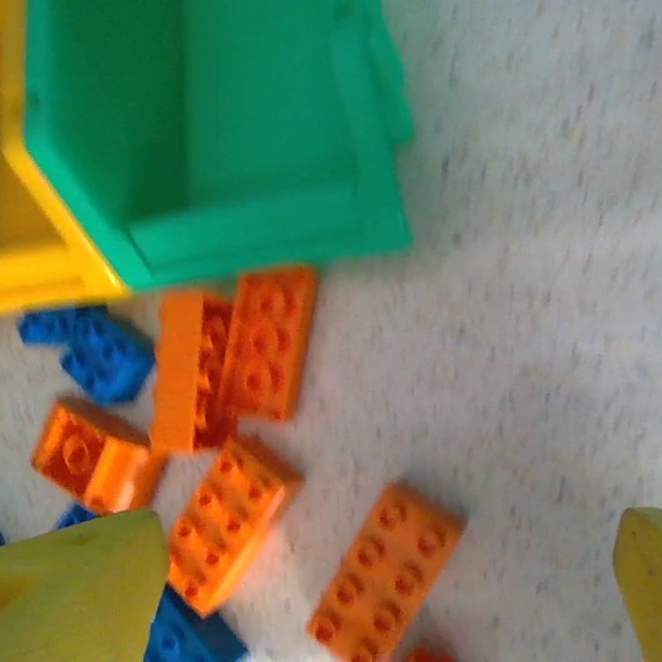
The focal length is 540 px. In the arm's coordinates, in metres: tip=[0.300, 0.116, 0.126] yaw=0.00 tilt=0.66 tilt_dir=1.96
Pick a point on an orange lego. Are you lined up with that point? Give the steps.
Orange lego: pixel (388, 573)
Going straight down, the gripper lands at: (477, 470)
Error right in the picture ≈ -0.031 m
Error up in the picture ≈ -0.035 m
Picture right, in the arm's axes = (cos(yaw), sin(yaw)) = (cos(0.00), sin(0.00)) = (1.000, 0.000)
Picture up, in the arm's axes = (-sin(yaw), cos(yaw)) = (0.000, 1.000)
Move = error right × picture right + error up × picture up = -0.031 × (1.000, 0.000) + (-0.035) × (0.000, 1.000) = (-0.031, -0.035) m
New position = tip + move = (0.300, 0.116) + (-0.031, -0.035) = (0.269, 0.081) m
Distance to move = √((-0.031)² + (-0.035)²) = 0.047 m
Lined up (within 0.02 m)? 0.047 ≥ 0.02, so no
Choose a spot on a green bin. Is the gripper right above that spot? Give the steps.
Green bin: pixel (213, 124)
Going straight down, the gripper lands at: (477, 470)
Error right in the picture ≈ -0.116 m
Error up in the picture ≈ 0.155 m
Picture right, in the arm's axes = (cos(yaw), sin(yaw)) = (cos(0.00), sin(0.00)) = (1.000, 0.000)
Picture up, in the arm's axes = (-sin(yaw), cos(yaw)) = (0.000, 1.000)
Move = error right × picture right + error up × picture up = -0.116 × (1.000, 0.000) + 0.155 × (0.000, 1.000) = (-0.116, 0.155) m
New position = tip + move = (0.300, 0.116) + (-0.116, 0.155) = (0.184, 0.271) m
Distance to move = √((-0.116)² + 0.155²) = 0.194 m
Lined up (within 0.02 m)? 0.194 ≥ 0.02, so no
